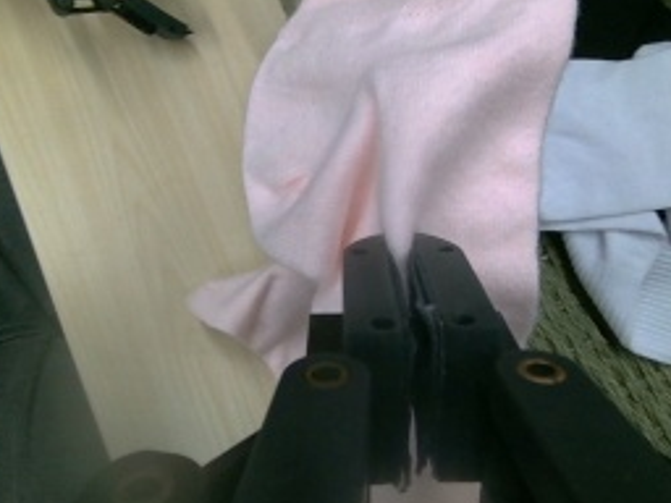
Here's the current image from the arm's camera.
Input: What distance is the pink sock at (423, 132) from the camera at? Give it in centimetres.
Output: 11.6 cm
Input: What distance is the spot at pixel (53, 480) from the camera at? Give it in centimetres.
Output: 41.0 cm
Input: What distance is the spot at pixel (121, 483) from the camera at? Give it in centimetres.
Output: 5.7 cm
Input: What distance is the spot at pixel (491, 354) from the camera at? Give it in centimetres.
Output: 7.8 cm
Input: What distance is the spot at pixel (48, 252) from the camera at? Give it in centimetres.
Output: 34.4 cm
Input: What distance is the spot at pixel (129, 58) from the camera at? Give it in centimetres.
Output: 35.2 cm
